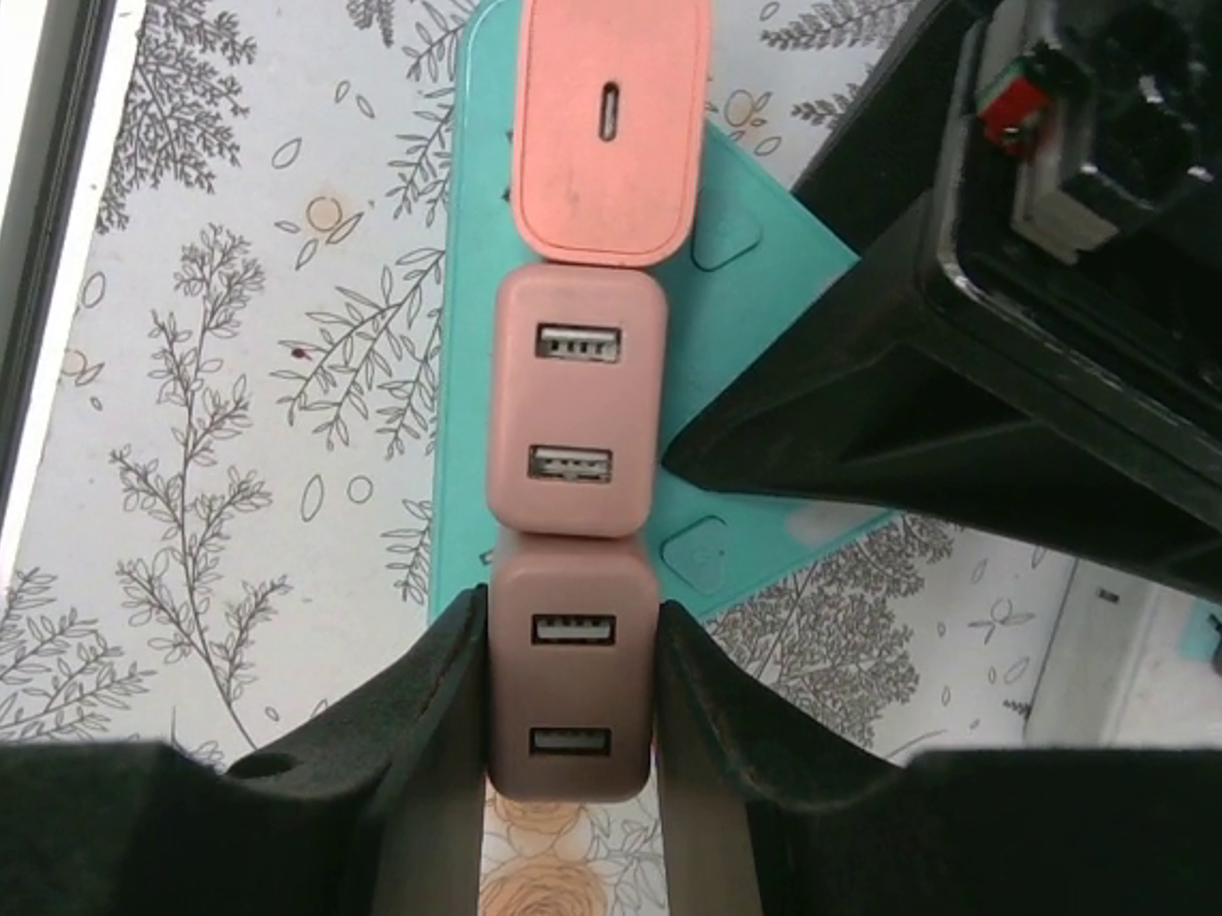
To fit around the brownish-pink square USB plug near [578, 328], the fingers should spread 1 inch.
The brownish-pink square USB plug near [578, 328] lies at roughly 5 inches from the camera.
